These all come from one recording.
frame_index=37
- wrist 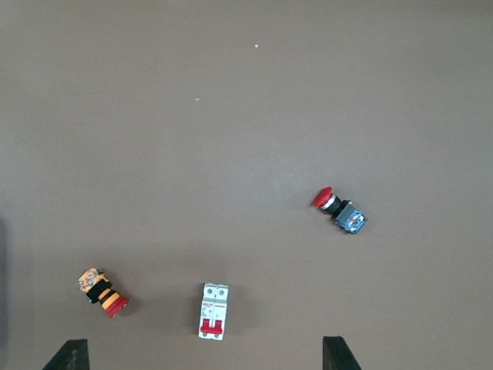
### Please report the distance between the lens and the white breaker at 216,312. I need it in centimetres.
55.3 centimetres

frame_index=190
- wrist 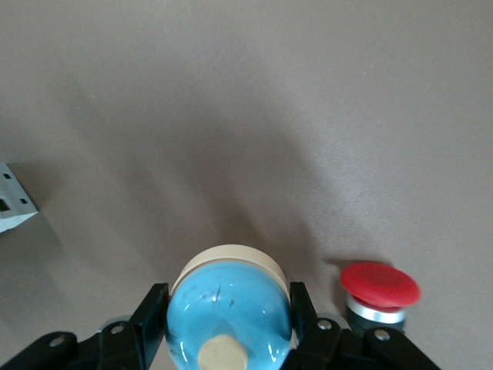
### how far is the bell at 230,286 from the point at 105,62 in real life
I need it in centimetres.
14.0 centimetres

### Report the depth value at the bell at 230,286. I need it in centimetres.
12.7 centimetres

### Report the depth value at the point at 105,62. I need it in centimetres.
16.7 centimetres

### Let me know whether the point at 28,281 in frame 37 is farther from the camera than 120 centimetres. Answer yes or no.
No

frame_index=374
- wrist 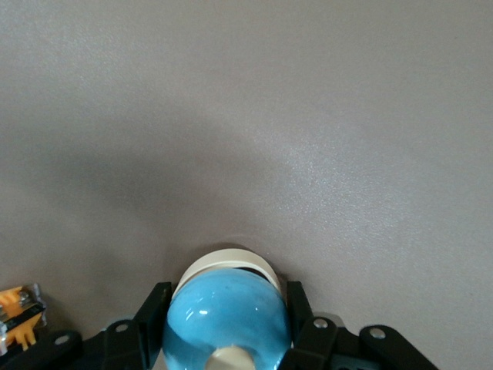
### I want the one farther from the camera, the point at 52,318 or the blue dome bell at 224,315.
The point at 52,318

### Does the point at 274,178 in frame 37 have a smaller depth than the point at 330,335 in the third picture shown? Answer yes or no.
No

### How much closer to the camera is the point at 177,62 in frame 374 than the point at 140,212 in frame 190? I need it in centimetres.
2.4 centimetres

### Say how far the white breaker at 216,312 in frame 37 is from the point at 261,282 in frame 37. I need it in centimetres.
9.9 centimetres

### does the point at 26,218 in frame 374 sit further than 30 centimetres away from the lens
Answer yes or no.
No

